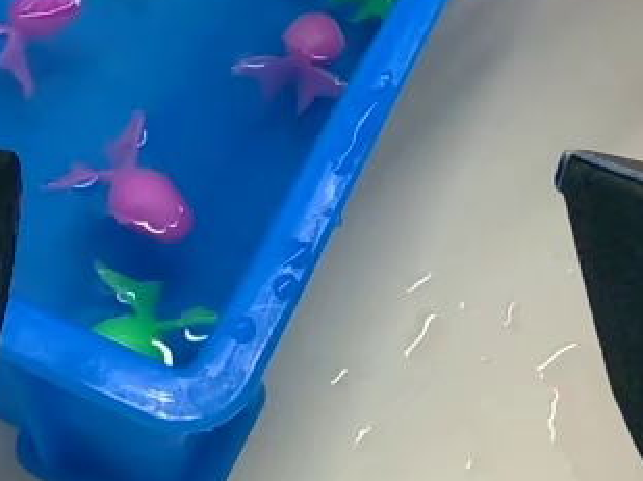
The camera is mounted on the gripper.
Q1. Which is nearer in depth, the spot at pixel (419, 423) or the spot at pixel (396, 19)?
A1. The spot at pixel (396, 19)

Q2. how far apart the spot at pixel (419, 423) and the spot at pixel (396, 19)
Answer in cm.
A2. 10.7 cm

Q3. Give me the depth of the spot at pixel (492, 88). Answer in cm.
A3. 29.6 cm

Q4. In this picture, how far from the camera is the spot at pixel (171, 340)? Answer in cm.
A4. 20.3 cm

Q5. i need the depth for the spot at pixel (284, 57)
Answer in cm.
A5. 26.1 cm

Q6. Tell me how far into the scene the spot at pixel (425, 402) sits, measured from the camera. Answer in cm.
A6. 22.8 cm

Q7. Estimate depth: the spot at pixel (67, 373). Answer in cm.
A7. 12.7 cm

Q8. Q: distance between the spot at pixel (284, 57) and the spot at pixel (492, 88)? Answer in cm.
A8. 8.0 cm

